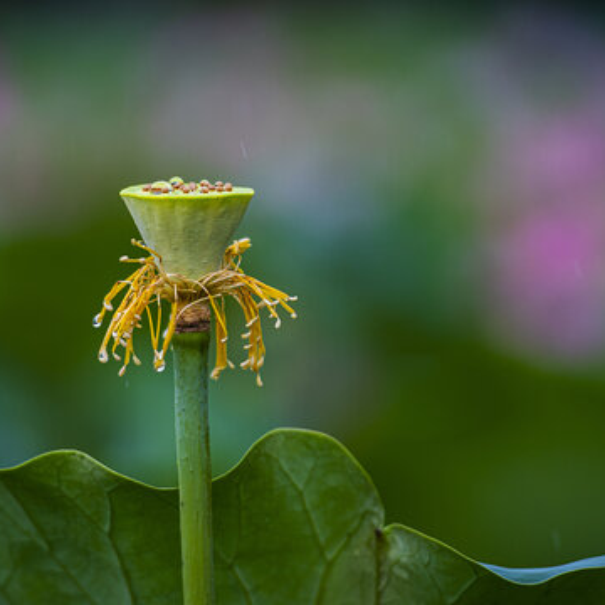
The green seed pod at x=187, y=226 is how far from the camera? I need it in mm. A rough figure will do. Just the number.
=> 524
